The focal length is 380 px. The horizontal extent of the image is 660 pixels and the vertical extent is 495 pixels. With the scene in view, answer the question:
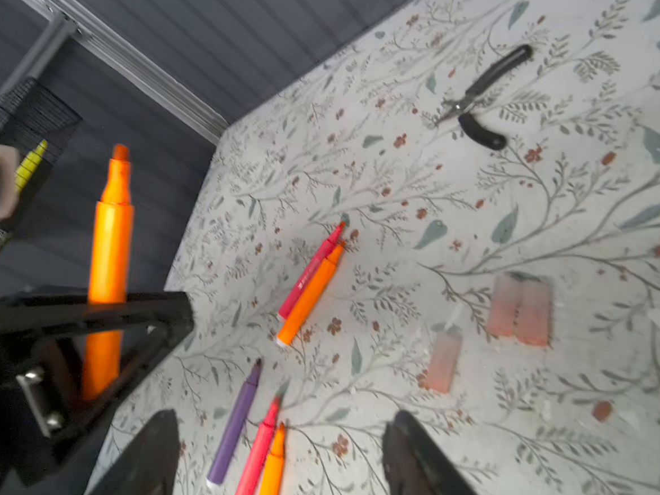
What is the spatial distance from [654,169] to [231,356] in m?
0.422

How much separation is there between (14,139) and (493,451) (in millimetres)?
763

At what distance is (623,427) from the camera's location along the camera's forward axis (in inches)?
8.69

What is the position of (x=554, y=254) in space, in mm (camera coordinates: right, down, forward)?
(147, 3, 274)

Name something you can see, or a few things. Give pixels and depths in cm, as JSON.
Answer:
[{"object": "orange pen", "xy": [108, 261], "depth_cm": 16.5}]

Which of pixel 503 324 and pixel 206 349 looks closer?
pixel 503 324

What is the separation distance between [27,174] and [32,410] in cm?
46.9

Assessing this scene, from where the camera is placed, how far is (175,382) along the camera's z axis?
0.530 m

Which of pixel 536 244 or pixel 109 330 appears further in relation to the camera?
pixel 536 244

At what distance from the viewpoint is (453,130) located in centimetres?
37.8

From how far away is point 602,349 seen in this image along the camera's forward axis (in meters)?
0.238

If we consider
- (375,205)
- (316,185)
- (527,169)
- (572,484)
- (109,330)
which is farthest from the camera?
(316,185)

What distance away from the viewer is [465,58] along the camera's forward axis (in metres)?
0.407

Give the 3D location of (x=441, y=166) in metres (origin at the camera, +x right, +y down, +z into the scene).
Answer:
(0.103, -0.073, 0.369)

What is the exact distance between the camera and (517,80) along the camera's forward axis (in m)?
0.353

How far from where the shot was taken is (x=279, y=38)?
2.178 ft

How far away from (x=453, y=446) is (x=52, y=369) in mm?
239

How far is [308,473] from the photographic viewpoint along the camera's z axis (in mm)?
330
